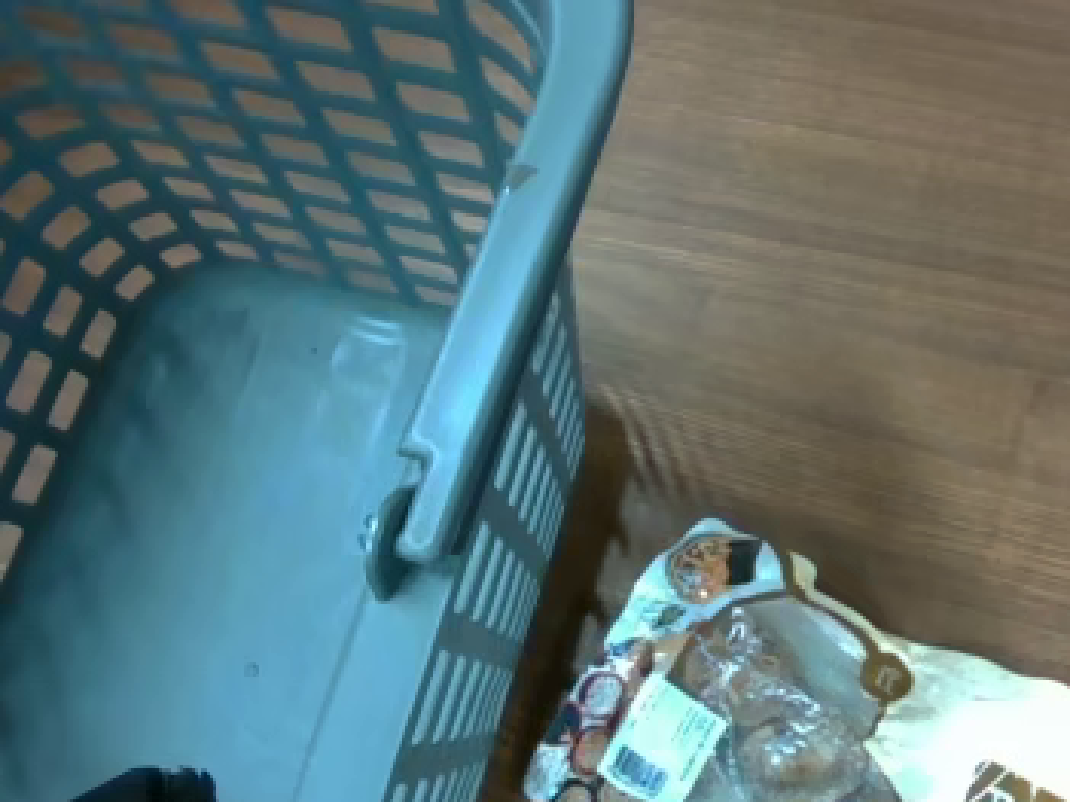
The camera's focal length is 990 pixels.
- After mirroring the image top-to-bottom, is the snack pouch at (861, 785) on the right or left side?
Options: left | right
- right
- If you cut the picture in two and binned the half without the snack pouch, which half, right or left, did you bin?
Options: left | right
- left
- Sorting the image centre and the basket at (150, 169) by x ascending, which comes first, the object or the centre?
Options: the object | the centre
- the object
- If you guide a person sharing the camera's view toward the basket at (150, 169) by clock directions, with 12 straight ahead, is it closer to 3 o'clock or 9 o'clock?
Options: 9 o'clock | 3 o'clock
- 9 o'clock
